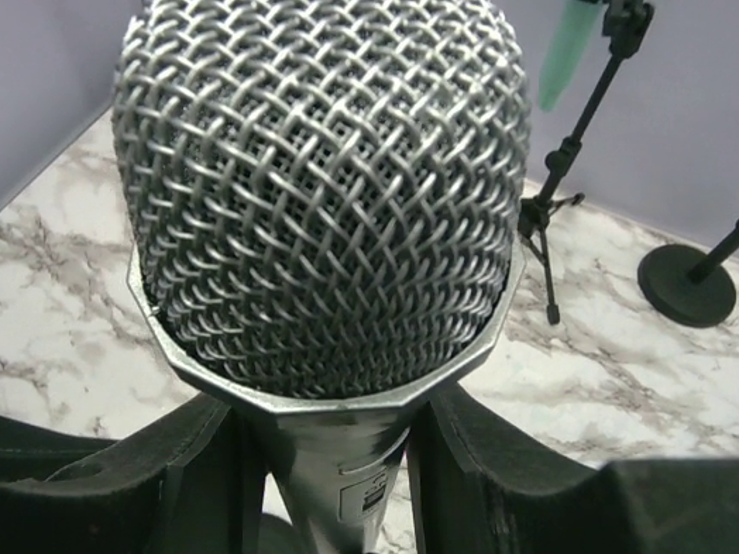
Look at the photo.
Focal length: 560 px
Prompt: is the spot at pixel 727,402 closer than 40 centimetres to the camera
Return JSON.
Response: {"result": false}

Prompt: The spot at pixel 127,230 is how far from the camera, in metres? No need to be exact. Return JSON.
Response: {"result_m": 0.62}

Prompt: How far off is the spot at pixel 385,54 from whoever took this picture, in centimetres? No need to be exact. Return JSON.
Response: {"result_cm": 6}

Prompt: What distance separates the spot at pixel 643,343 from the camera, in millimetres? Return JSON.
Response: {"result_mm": 604}

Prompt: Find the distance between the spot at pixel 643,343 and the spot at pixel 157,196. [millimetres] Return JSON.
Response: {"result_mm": 633}

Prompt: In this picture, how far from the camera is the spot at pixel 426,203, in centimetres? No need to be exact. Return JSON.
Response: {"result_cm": 6}

